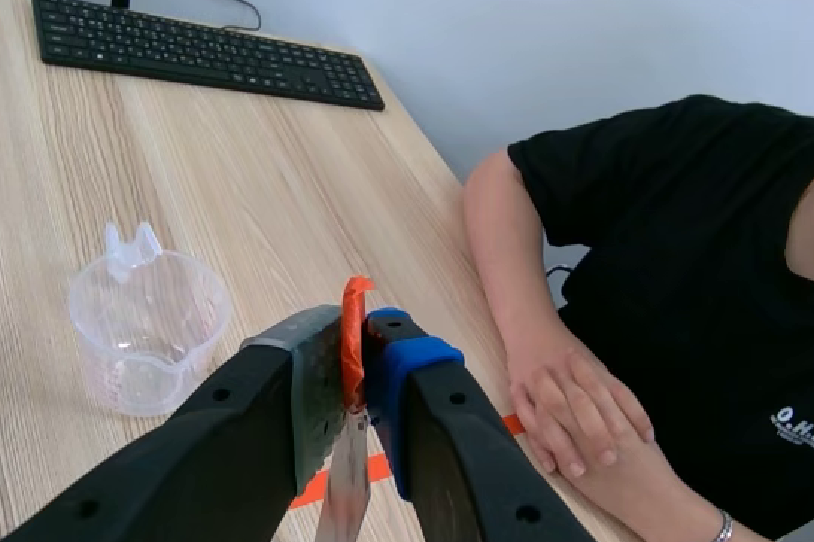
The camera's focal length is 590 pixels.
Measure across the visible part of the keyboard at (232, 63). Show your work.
Actual span ≈ 40.8 cm
Edge pixels: (36, 27), (377, 91)
Span in the image = √((377 - 36)² + (91 - 27)²) = 347 px
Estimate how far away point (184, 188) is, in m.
0.561
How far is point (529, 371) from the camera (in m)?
0.537
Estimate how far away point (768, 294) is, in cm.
53.8
